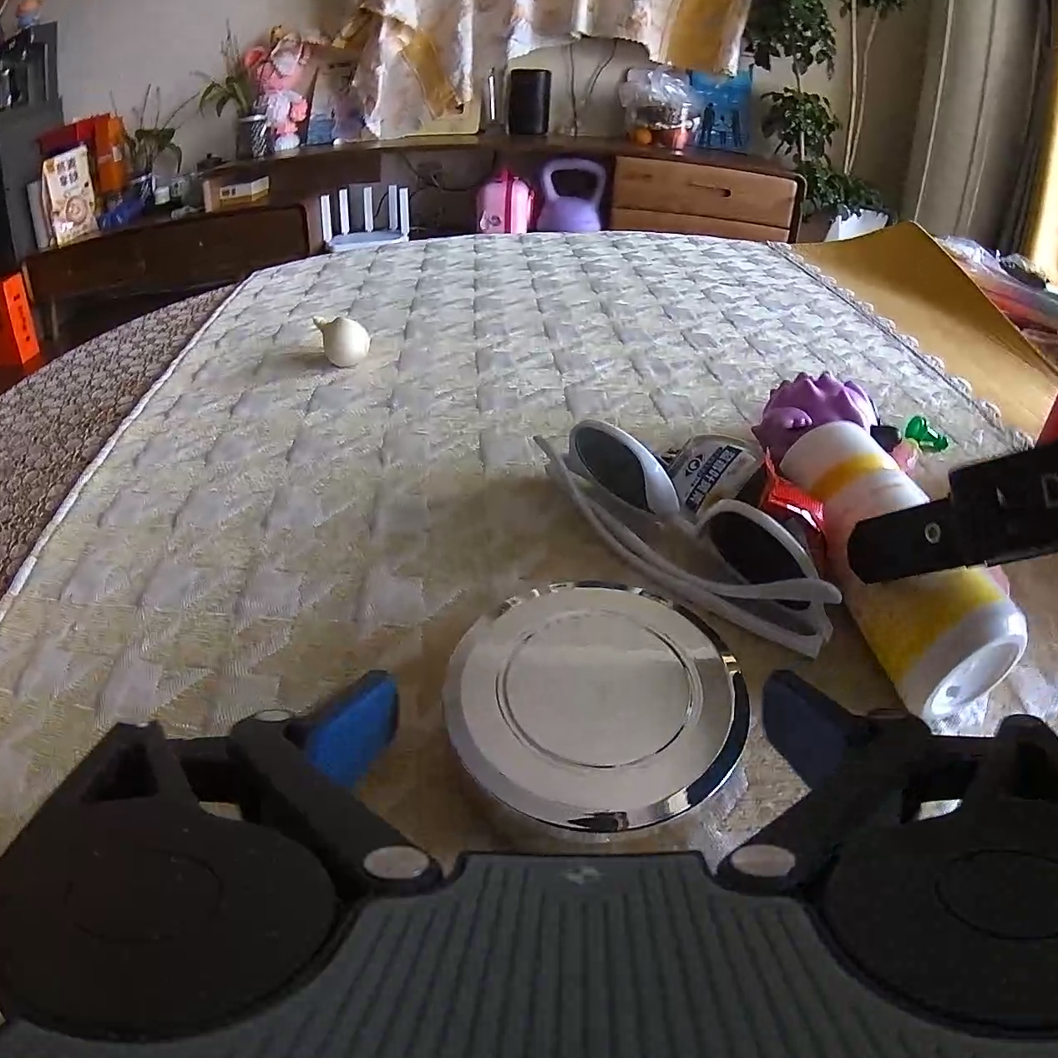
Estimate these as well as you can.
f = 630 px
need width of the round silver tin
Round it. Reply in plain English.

Close to 7 cm.

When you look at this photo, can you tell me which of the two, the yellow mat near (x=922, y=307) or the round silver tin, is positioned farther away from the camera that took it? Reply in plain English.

The yellow mat is further.

